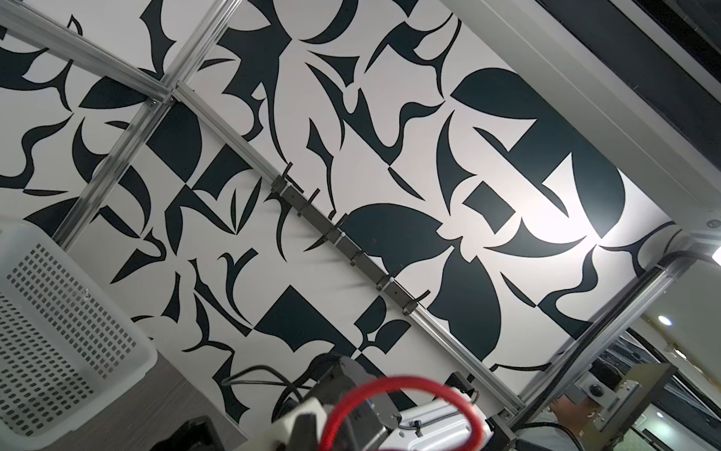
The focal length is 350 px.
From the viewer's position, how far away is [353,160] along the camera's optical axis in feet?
2.514

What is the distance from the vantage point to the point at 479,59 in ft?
2.493

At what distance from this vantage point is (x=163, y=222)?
0.762 metres

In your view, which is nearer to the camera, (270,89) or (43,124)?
(43,124)

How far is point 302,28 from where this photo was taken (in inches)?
29.35

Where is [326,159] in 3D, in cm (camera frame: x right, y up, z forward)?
(-7.7, 13.5, 76.4)

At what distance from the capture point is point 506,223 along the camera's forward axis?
0.785m

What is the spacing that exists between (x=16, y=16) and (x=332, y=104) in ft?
1.700

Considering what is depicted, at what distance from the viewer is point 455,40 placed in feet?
2.480

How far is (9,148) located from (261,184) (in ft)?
1.453

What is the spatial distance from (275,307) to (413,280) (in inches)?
12.46

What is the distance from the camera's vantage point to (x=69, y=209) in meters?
0.718

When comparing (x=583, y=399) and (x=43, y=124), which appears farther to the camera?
(x=583, y=399)

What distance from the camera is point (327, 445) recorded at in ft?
0.263

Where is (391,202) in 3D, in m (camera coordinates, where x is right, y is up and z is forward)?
(0.063, 0.046, 0.775)

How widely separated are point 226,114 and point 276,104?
0.114m

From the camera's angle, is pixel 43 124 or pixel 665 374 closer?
pixel 43 124

